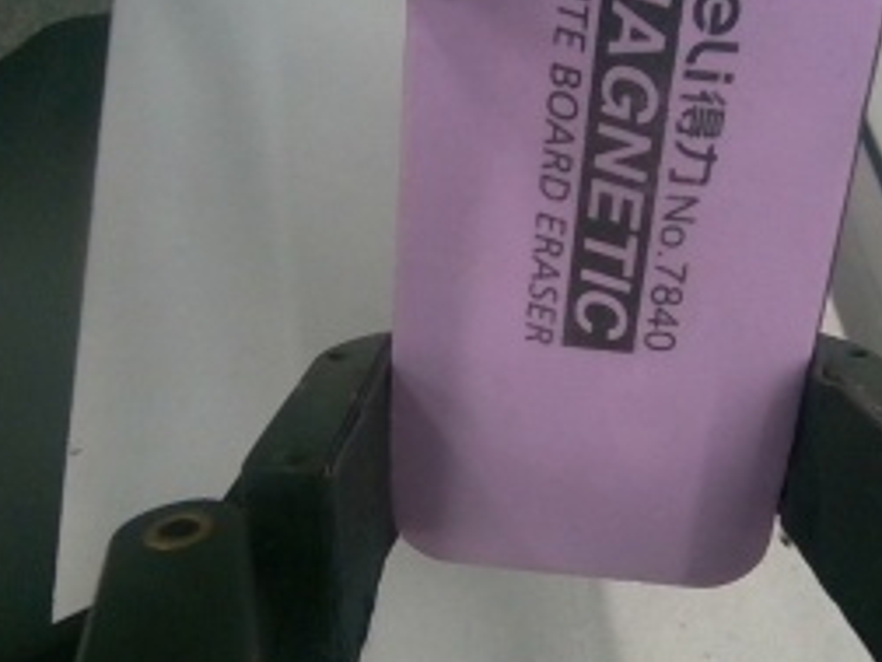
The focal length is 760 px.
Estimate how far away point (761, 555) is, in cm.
8.8
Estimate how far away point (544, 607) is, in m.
0.163
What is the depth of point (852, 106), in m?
0.073
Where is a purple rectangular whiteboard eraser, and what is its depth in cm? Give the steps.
Pixel: (638, 75)
Edges: (402, 238), (832, 257)
Span in pixels = √((832 − 402)² + (257 − 238)²) = 430 px
Actual span ≈ 4.4 cm
Depth = focal length × actual span ÷ span in pixels = 760 × 4.4 ÷ 430 = 7.8 cm
